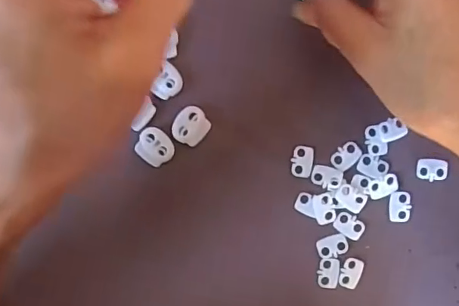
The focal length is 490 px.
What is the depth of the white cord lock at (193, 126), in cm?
28.7
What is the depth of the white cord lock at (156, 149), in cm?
28.6
